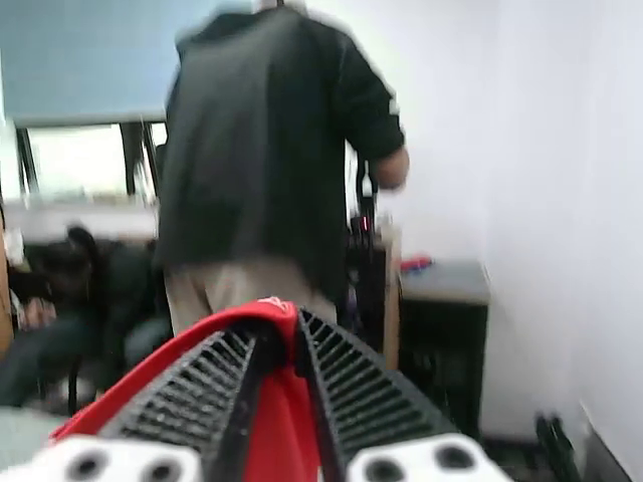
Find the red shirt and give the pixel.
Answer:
(276, 432)

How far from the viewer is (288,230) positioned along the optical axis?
716 millimetres

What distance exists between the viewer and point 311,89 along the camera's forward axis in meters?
0.701

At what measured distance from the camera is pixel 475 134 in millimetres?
1252

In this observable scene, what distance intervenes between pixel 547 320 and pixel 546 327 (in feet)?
0.065

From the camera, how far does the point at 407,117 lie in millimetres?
1295

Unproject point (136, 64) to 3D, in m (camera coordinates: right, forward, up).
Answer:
(-0.631, 1.607, 0.599)

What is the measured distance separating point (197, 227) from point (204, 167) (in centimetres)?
10.0

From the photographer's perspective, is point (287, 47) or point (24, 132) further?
point (24, 132)

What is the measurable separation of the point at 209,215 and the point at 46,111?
4.522 ft

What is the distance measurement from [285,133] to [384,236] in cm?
34.0

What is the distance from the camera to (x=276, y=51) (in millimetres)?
681

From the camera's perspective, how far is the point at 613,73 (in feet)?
2.980

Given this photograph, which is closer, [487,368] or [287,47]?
[287,47]

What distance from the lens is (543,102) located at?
43.94 inches

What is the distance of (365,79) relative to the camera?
71.7 centimetres

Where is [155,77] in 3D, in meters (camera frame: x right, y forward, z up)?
(-0.559, 1.593, 0.549)

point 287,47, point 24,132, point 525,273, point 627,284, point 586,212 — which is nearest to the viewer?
point 287,47
